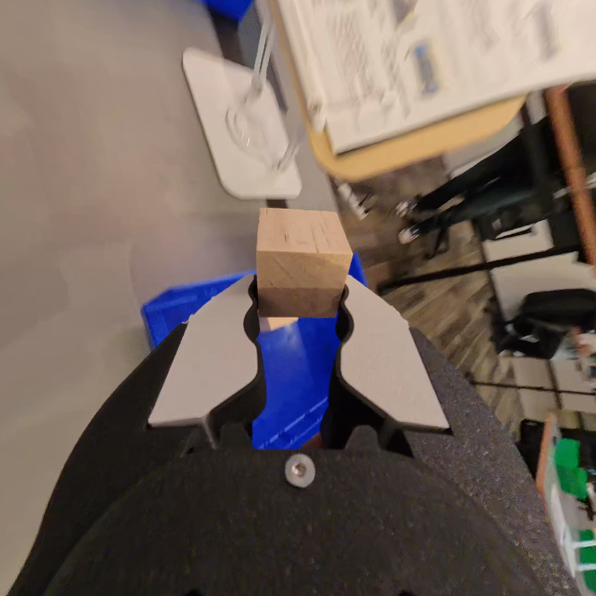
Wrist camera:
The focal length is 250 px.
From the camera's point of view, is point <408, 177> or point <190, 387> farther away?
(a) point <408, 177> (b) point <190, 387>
(a)

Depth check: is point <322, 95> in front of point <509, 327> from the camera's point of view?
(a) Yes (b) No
(a)

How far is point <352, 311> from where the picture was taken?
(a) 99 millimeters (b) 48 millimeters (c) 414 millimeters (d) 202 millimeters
(a)

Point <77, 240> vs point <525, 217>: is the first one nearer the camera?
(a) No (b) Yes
(b)

